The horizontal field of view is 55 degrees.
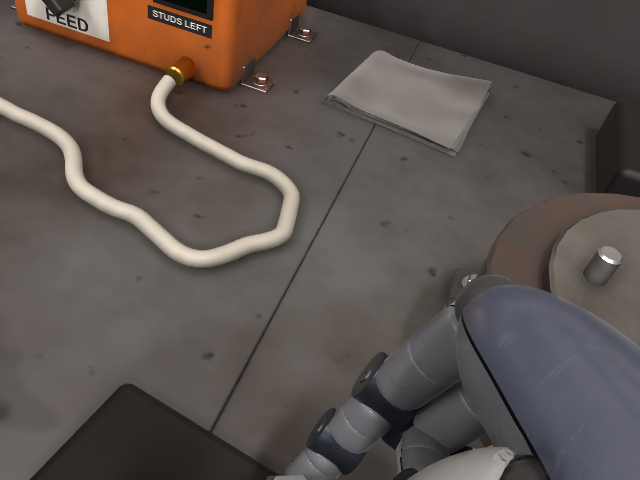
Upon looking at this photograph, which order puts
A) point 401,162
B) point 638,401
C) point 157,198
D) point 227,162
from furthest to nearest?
1. point 401,162
2. point 227,162
3. point 157,198
4. point 638,401

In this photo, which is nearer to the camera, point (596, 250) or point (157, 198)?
point (596, 250)

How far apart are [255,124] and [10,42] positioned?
0.241 meters

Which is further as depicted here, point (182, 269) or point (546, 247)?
point (182, 269)

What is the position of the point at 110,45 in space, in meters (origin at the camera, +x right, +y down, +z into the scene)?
(-0.190, -0.176, 0.553)

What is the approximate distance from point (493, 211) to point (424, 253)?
0.088 meters

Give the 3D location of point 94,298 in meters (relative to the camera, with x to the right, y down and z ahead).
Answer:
(-0.136, 0.035, 0.367)

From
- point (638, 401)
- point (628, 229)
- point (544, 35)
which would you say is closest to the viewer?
point (638, 401)

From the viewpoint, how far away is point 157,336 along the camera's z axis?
13.99 inches

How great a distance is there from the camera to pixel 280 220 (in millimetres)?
429

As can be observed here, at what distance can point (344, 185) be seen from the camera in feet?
1.597

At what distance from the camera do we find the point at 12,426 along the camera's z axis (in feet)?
0.996

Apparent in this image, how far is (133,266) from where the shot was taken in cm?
39.0

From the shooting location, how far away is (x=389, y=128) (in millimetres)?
555

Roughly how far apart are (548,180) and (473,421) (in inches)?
16.82

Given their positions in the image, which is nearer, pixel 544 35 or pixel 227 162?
pixel 227 162

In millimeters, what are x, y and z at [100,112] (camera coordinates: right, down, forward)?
(-180, -105, 502)

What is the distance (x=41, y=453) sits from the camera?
296 mm

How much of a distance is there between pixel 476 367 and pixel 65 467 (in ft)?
0.700

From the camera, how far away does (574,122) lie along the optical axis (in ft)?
2.047

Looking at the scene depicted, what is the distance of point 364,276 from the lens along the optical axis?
1.371ft

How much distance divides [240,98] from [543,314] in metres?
0.473

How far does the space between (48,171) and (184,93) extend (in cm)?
15.0
